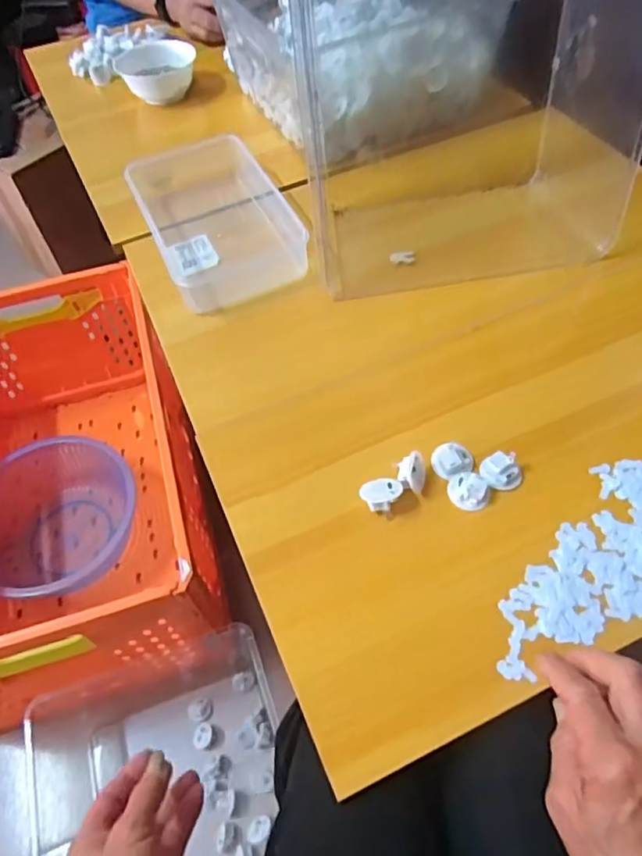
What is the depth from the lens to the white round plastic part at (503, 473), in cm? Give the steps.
Opposite edges: (478, 471), (522, 471)
Real span across the view ≈ 3.5 cm
Span in pixels = 522 − 478 = 44 px
Focal length ≈ 580 px
Depth = focal length × real span ÷ span in pixels = 580 × 3.5 ÷ 44 = 46.1 cm
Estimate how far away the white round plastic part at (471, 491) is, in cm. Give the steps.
Opposite edges: (446, 491), (490, 491)
Real span across the view ≈ 3.5 cm
Span in pixels = 490 − 446 = 44 px
Depth = focal length × real span ÷ span in pixels = 580 × 3.5 ÷ 44 = 46.1 cm
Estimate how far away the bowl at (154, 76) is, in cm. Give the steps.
Opposite edges: (114, 68), (194, 68)
Real span across the view ≈ 11.9 cm
Span in pixels = 194 − 114 = 80 px
Depth = focal length × real span ÷ span in pixels = 580 × 11.9 ÷ 80 = 86.3 cm
